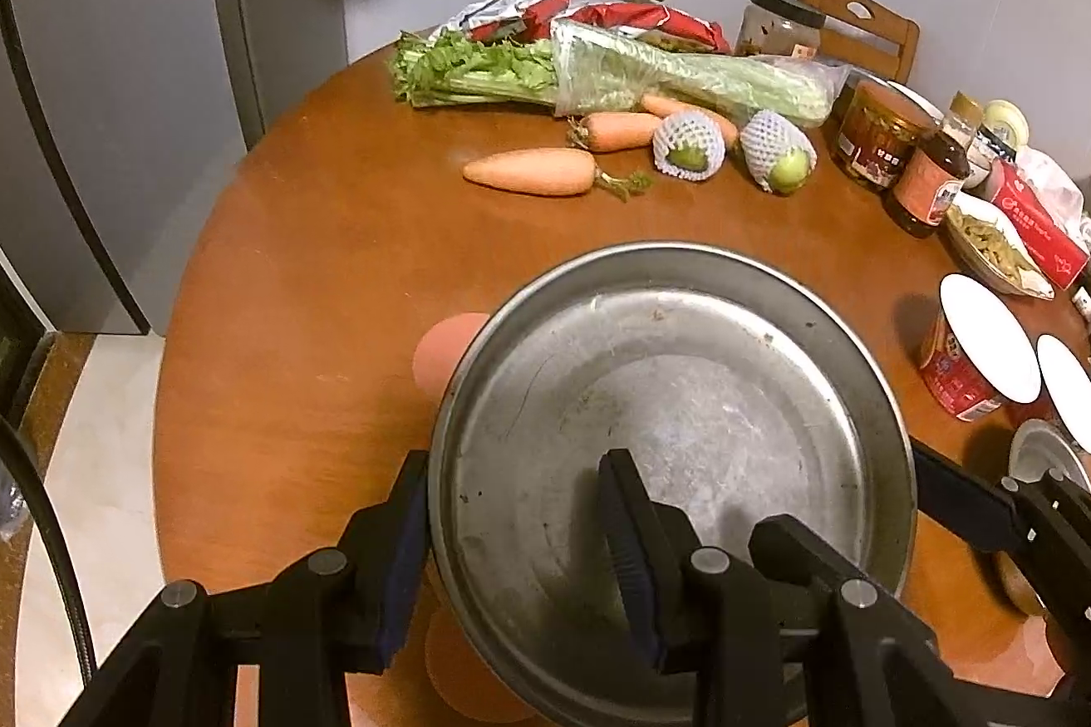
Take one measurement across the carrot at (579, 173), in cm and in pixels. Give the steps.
Actual size: about 12.6 cm
Edge pixels: (464, 168), (646, 176)
Apparent size = sqrt((646 - 464)^2 + (176 - 168)^2) = 182 px
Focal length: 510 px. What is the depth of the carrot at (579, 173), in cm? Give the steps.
Distance from the camera = focal length * actual size / apparent size = 510 * 12.6 / 182 = 35.3 cm
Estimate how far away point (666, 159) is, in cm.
36.6
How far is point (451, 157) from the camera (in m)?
0.367
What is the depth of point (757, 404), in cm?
14.4
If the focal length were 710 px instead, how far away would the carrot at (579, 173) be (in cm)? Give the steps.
Distance from the camera = focal length * actual size / apparent size = 710 * 12.6 / 182 = 49.2 cm
